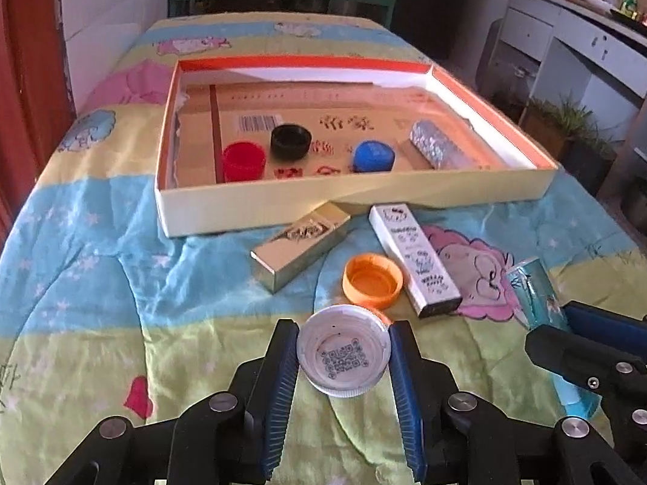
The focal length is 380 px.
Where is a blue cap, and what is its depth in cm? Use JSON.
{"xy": [371, 156], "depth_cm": 26.9}
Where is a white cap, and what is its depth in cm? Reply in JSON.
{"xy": [345, 342], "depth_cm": 11.9}
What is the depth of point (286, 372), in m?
0.098
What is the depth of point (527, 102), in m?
1.425
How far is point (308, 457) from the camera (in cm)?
12.9
